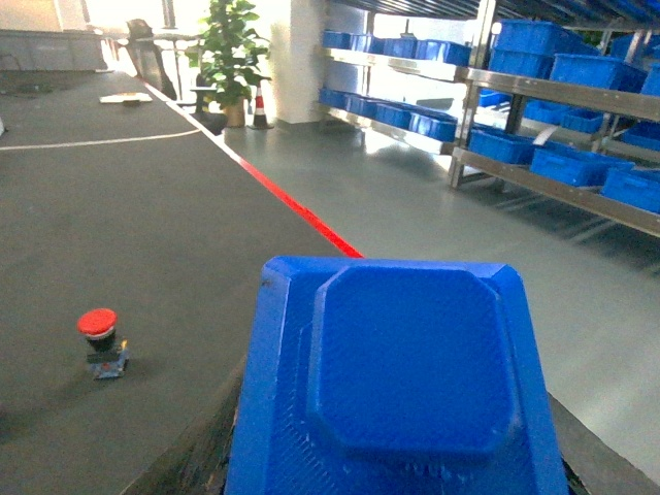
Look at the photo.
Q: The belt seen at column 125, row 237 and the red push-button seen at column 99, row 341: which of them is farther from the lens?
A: the belt
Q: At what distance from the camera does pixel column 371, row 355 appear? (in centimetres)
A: about 6.3 centimetres
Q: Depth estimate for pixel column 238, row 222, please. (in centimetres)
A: about 86.9 centimetres
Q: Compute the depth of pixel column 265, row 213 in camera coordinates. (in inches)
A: about 35.9 inches
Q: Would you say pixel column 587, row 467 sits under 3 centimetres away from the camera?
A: no
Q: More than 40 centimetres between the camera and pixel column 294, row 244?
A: yes
